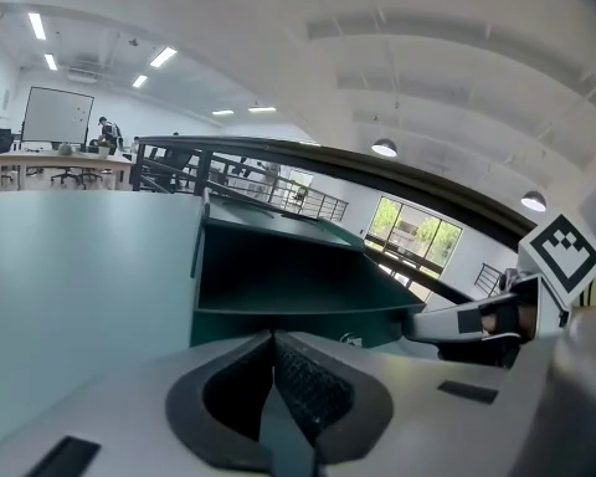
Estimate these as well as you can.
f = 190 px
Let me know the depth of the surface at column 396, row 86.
The depth is 2.952 meters.
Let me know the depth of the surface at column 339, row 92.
The depth is 3.763 meters.
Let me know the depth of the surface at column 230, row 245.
The depth is 0.205 meters.
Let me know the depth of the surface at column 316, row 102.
The depth is 3.400 meters.
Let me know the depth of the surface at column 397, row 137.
The depth is 4.530 meters.
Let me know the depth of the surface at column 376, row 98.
The depth is 3.527 meters.
